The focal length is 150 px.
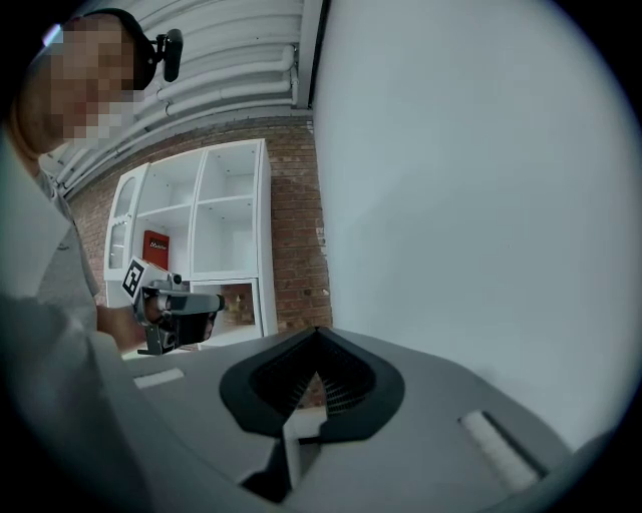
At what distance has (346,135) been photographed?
0.415 meters

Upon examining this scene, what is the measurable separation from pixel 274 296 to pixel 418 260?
2.304 ft

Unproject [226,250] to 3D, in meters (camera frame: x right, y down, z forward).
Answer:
(-0.508, -0.024, 0.740)

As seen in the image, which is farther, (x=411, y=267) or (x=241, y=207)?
(x=241, y=207)

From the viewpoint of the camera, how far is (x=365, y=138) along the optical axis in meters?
0.311

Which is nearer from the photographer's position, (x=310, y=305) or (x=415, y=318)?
(x=415, y=318)

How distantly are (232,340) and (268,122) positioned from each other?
4.853 ft

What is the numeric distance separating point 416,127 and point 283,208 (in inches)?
32.22

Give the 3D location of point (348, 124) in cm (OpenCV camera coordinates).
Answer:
(8.9, -41.5, 38.8)

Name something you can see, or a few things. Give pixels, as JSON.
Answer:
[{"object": "ribbed ceiling", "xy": [232, 61]}]

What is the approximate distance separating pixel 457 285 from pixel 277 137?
130.9 cm

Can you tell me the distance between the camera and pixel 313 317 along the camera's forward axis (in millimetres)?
843

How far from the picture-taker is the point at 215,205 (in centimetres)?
56.9

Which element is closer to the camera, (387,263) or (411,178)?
(411,178)

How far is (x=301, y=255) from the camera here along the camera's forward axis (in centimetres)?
87.1

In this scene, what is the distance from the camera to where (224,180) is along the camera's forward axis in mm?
745

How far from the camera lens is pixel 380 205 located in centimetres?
29.8

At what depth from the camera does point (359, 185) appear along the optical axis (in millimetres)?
382
